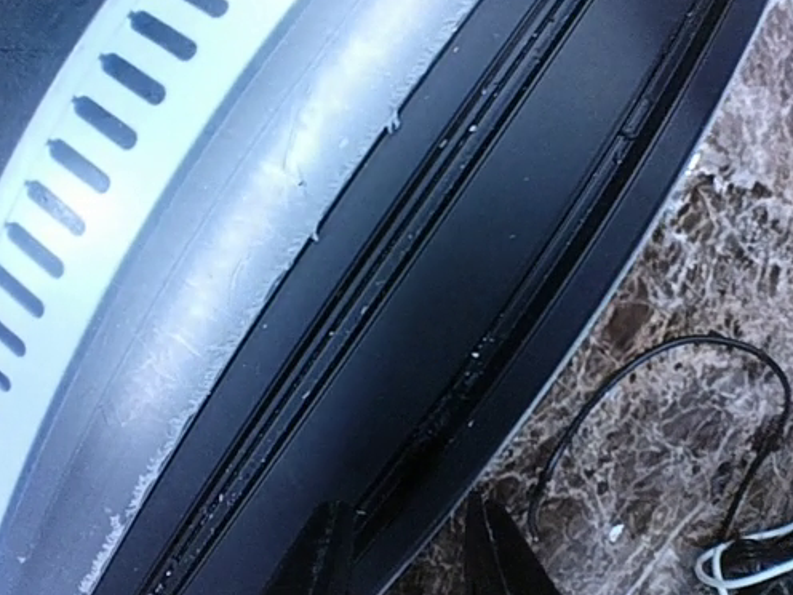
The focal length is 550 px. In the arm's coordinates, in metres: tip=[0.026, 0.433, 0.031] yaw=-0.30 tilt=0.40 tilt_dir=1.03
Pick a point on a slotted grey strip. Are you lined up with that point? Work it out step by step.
Slotted grey strip: at (119, 165)
Where the gripper would land: (401, 479)
Error right in the picture: about -0.057 m
Error up in the picture: about 0.068 m
Picture right, in the arm's axes = (cos(yaw), sin(yaw)) = (cos(-0.30), sin(-0.30)) = (0.955, -0.296)
Picture up, in the arm's axes = (-sin(yaw), cos(yaw)) = (0.296, 0.955)
Move = error right * picture right + error up * picture up = -0.057 * (0.955, -0.296) + 0.068 * (0.296, 0.955) = (-0.034, 0.082) m
New position = tip + move = (0.026, 0.433) + (-0.034, 0.082) = (-0.008, 0.515) m
Distance to move = sqrt((-0.034)^2 + 0.082^2) = 0.089 m
Lined up (within 0.02 m)? 0.089 >= 0.02, so no
